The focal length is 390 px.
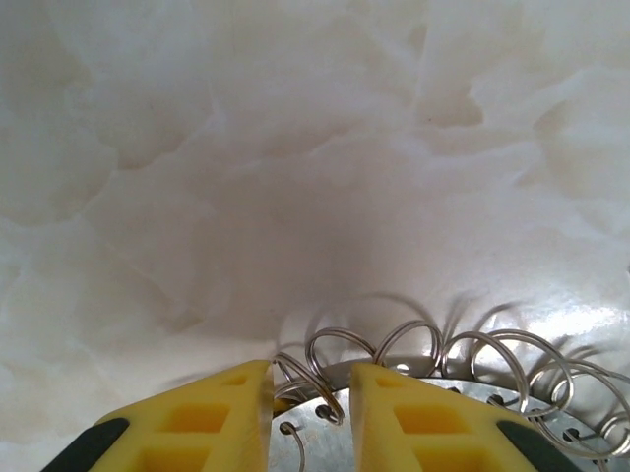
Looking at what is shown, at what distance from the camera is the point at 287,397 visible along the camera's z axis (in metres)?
0.109

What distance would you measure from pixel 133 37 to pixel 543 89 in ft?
0.305

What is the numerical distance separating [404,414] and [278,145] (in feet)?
0.209

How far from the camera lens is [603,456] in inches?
4.09

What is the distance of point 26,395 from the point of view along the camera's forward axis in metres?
0.117

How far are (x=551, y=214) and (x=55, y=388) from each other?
14.5 centimetres

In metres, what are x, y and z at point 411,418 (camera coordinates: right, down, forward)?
(0.020, 0.034, 0.074)

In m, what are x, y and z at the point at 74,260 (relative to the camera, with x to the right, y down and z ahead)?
(-0.063, 0.006, 0.104)

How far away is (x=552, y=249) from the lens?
9.3cm

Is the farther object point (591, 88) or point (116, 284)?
point (116, 284)

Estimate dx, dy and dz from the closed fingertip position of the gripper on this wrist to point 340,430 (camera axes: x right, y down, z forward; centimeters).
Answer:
(0.8, 2.1, 1.8)

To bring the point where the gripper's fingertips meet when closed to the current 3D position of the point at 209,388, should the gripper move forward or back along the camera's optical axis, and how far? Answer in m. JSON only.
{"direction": "back", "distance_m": 0.018}

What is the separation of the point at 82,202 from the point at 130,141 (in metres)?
0.021

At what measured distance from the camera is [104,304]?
0.107 metres

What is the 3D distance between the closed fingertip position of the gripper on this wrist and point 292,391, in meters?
0.018

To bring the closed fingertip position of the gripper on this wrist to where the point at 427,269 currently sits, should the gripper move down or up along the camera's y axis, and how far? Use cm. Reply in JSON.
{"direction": "up", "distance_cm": 2.7}

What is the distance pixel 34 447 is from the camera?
0.122 m

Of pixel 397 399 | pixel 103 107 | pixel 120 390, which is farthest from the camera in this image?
pixel 120 390

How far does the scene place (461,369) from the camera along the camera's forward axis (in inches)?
4.05

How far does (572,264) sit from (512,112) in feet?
0.131

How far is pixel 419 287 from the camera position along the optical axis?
98 mm

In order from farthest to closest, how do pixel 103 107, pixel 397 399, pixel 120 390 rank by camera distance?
pixel 120 390, pixel 103 107, pixel 397 399

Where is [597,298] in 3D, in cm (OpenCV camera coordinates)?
(7.2, 1.5, 9.5)

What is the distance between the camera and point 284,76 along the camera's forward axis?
8.8 centimetres

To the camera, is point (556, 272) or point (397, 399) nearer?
point (397, 399)

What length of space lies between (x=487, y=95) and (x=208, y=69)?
0.208 ft
